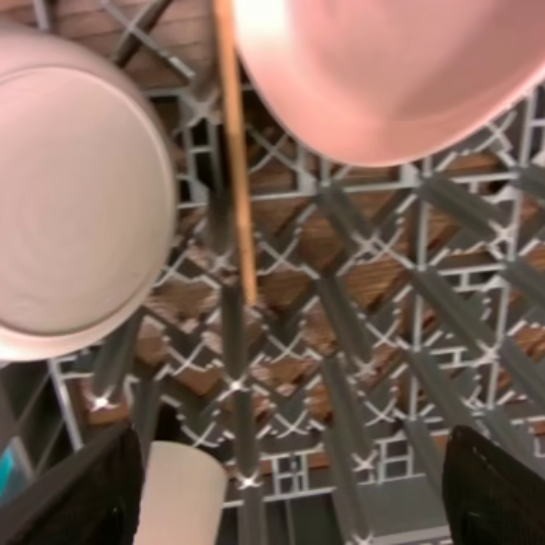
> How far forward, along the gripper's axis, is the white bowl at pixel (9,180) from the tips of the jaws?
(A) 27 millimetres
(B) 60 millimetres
B
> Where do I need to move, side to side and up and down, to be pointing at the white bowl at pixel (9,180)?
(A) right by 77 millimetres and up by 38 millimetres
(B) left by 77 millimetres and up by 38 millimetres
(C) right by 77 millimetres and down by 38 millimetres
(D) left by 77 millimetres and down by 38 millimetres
B
